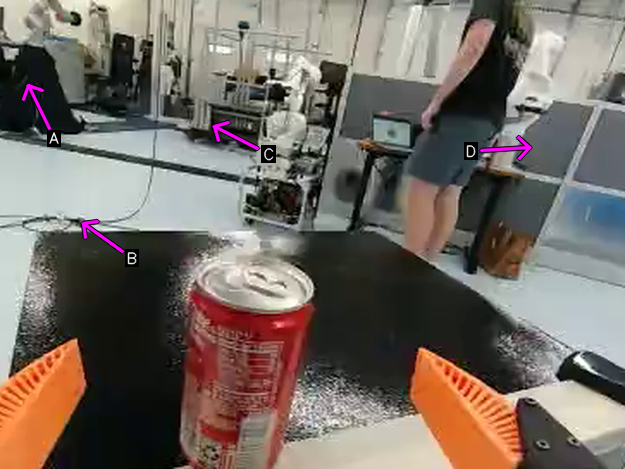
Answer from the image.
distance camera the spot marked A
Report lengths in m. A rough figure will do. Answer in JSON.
{"value_m": 4.6}
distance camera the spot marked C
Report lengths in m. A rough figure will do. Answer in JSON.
{"value_m": 6.3}
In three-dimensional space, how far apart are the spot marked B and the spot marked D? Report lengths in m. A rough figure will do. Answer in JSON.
{"value_m": 3.2}
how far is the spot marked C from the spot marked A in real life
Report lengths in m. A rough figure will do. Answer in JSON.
{"value_m": 2.5}
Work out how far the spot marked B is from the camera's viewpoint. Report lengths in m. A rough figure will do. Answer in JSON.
{"value_m": 2.5}
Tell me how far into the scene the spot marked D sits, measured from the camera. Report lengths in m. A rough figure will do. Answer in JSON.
{"value_m": 3.4}
